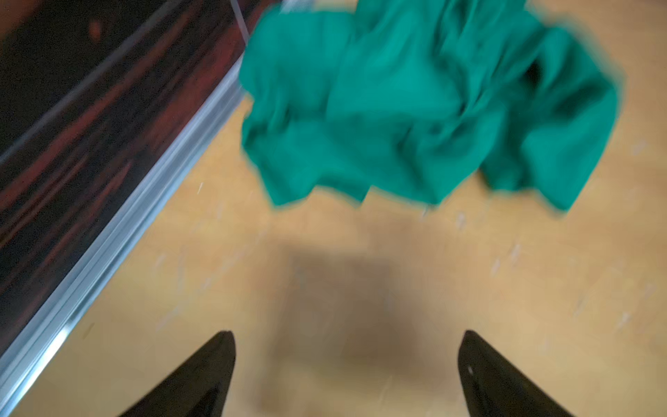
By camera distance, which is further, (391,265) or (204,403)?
(391,265)

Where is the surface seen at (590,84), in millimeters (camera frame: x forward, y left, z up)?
(131, -142, 65)

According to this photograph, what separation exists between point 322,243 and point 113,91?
198 millimetres

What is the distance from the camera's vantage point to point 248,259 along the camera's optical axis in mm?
160

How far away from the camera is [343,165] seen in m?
0.159

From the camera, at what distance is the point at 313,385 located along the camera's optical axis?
131 mm

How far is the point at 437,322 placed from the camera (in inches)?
5.53

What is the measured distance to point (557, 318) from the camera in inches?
5.51

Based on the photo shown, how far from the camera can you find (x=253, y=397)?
0.130 m

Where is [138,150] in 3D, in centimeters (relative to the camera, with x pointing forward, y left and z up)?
(21.2, 18.1, 4.9)

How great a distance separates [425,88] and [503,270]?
120mm

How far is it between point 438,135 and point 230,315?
0.564 feet

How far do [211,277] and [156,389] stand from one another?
0.332 feet

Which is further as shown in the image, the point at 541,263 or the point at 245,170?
the point at 245,170

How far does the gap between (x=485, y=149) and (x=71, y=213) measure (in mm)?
308

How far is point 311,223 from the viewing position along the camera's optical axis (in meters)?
0.168

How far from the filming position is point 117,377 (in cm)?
13.8

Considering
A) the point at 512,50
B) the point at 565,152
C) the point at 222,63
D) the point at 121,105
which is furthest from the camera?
the point at 222,63

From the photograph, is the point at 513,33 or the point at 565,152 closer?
the point at 565,152

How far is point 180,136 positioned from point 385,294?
0.234m

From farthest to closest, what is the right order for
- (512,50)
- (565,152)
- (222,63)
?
(222,63) > (512,50) > (565,152)

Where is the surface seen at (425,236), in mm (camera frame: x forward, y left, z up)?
(161, -61, -18)

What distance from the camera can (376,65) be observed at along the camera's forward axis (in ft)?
0.488
